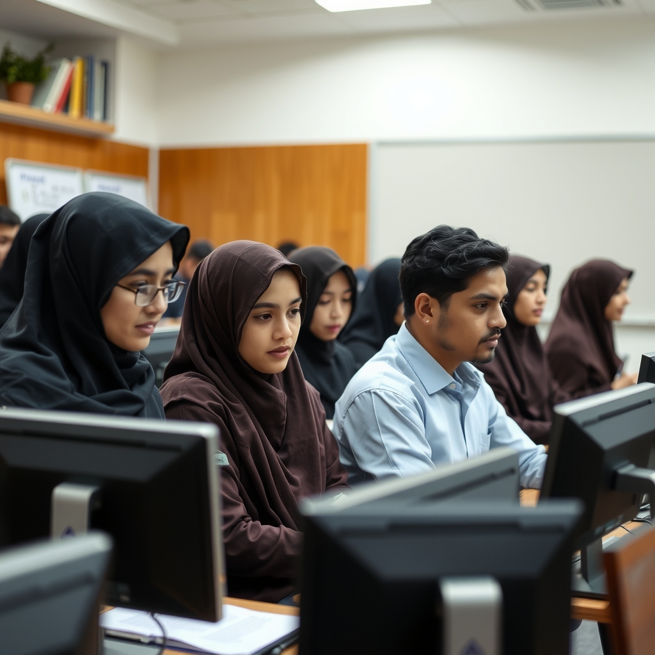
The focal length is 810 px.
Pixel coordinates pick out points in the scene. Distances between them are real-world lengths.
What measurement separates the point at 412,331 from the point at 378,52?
479 centimetres

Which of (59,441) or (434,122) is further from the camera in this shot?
(434,122)

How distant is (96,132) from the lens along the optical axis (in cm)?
645

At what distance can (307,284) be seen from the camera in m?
3.42

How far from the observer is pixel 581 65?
5898 millimetres

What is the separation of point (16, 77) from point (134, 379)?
4.87 metres

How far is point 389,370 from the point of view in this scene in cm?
205

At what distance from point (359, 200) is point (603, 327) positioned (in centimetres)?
286

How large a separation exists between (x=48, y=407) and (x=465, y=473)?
0.87 metres

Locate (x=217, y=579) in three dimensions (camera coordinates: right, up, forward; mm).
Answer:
(-151, -346, 1119)

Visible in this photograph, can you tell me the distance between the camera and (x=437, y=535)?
0.89 metres

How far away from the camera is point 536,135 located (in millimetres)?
6074

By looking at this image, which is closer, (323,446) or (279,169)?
(323,446)

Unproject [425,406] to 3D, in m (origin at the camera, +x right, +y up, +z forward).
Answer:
(0.25, -0.20, 2.06)

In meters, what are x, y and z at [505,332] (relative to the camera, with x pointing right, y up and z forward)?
(0.80, -0.02, 3.68)

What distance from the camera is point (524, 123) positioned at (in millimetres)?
6105

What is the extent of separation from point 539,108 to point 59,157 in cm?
368

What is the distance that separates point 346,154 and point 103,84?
2.02 meters

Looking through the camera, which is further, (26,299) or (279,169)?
(279,169)

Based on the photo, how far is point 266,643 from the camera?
1.32 metres

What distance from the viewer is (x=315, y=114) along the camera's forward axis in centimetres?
670

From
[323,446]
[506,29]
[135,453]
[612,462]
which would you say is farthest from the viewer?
[506,29]

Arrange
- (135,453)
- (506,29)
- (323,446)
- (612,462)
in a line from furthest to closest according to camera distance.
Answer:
(506,29) > (323,446) > (612,462) > (135,453)
